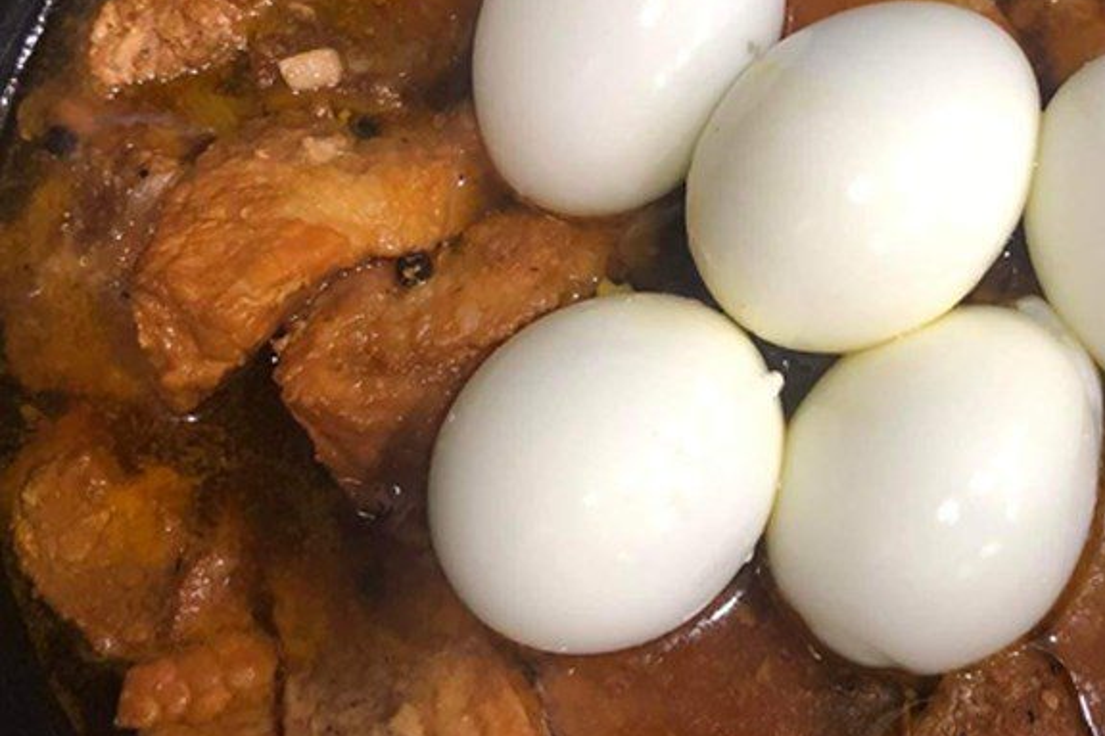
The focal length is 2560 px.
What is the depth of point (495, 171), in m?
0.363
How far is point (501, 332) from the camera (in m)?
0.352
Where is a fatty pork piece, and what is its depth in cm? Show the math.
Location: (290, 230)
Edges: (137, 322), (470, 123)
Span in pixels = √((470 - 137)² + (322 - 123)²) = 388 px
Real span ≈ 5.4 cm
Distance from the camera = focal length · real span / span in pixels = 2560 · 5.4 / 388 = 35.6 cm
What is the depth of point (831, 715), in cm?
34.7
